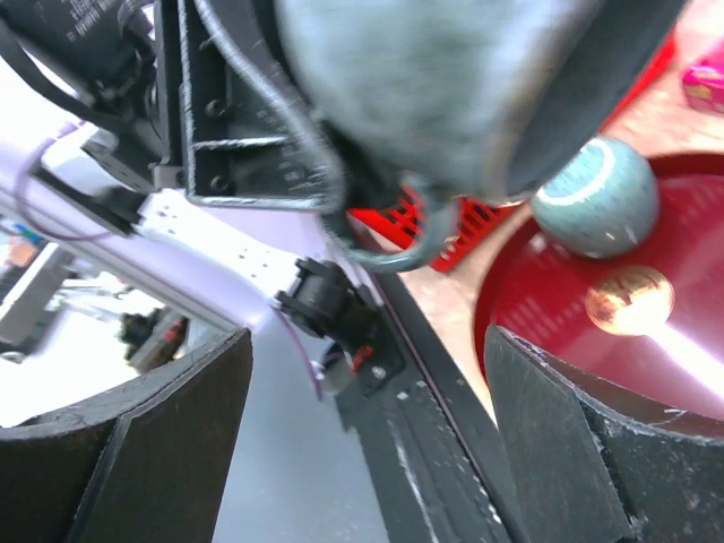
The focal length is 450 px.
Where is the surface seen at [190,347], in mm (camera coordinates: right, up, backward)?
(-508, -195, -1248)

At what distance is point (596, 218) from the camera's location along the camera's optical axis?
0.383 metres

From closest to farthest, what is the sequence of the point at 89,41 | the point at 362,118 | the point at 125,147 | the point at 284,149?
1. the point at 362,118
2. the point at 284,149
3. the point at 89,41
4. the point at 125,147

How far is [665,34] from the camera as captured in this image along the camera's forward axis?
0.122 metres

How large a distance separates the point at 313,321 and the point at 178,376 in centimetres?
45.0

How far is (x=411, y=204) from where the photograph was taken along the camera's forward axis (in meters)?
0.506

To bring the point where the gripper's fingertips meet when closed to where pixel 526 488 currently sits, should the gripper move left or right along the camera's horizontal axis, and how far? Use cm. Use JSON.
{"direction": "right", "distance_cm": 3.8}

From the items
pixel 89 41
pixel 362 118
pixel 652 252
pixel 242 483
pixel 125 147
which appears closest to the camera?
pixel 362 118

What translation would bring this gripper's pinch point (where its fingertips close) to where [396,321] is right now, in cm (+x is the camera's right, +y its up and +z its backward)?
(3.7, -4.2, -46.8)

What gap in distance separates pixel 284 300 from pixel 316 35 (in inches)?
17.34

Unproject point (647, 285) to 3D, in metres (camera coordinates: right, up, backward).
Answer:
(0.246, -0.006, -0.393)

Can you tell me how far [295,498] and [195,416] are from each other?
527mm

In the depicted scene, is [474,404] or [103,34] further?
[474,404]

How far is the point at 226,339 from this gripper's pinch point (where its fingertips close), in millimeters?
46

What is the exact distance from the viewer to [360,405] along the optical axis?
57.0 centimetres

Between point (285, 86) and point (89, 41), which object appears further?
point (89, 41)

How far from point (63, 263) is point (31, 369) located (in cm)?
199.2

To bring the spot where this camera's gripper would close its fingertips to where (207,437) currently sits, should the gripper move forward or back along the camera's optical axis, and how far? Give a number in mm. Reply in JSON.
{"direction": "back", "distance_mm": 44}

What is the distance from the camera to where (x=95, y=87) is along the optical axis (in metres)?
0.224

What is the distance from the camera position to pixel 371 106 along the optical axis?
10.8 cm

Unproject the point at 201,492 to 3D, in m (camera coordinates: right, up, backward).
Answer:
(-0.039, -0.050, -0.102)

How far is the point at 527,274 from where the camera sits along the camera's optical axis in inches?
19.50

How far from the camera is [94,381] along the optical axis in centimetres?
259.6

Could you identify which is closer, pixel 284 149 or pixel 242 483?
pixel 284 149

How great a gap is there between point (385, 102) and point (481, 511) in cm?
39.0

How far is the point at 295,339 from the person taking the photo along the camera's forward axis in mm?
777

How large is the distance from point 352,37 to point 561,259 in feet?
1.412
